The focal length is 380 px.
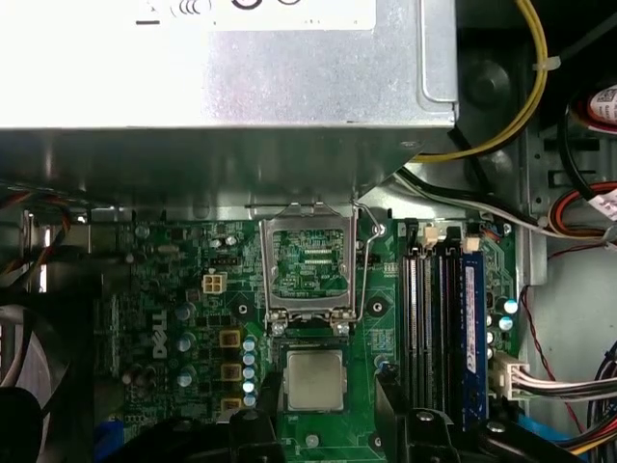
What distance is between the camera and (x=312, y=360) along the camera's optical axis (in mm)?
207

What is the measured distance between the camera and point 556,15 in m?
0.203

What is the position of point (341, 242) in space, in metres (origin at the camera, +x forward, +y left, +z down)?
(0.213, -0.019, 0.003)

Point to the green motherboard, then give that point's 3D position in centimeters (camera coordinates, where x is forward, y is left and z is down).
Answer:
(173,290), at (21.2, 7.5, 3.0)

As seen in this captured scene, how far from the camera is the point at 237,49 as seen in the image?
7.3cm

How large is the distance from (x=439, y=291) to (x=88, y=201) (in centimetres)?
18.6

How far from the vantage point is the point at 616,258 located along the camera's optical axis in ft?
0.758

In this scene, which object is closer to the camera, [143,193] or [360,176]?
[360,176]

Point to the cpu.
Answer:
[315,379]

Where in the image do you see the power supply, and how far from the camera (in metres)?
(223,88), 0.073 metres

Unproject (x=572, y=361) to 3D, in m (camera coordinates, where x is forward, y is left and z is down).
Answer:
(0.231, -0.162, 0.076)

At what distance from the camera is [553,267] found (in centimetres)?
23.1

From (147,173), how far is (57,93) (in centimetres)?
4.5

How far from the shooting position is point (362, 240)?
0.680 ft

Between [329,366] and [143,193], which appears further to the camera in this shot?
[329,366]

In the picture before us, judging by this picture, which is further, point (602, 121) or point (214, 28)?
point (602, 121)

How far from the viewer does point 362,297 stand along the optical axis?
8.36 inches

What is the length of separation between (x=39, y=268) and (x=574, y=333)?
0.955 feet

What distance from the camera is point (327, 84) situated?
0.074 m

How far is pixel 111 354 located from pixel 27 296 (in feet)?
0.303
